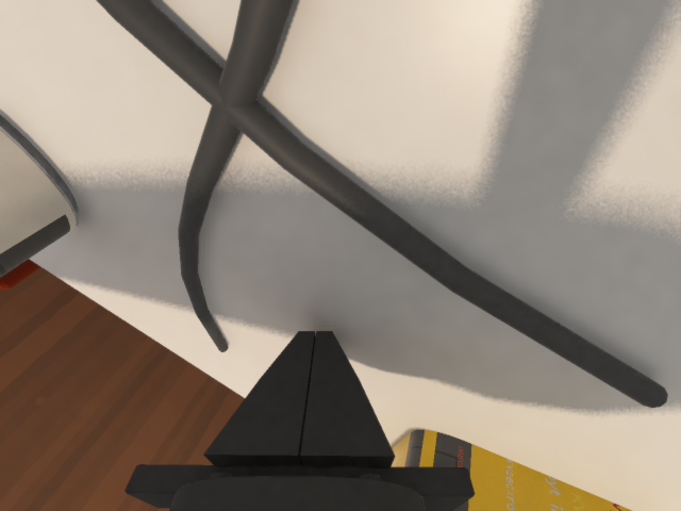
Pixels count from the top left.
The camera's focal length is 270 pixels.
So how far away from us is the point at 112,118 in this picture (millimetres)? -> 71mm
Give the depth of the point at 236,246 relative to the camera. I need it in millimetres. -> 94mm
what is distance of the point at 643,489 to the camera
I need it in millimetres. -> 113mm
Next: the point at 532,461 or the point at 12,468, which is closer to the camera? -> The point at 532,461
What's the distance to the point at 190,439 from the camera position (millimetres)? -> 519mm
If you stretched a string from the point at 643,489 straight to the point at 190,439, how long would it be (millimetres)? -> 627mm
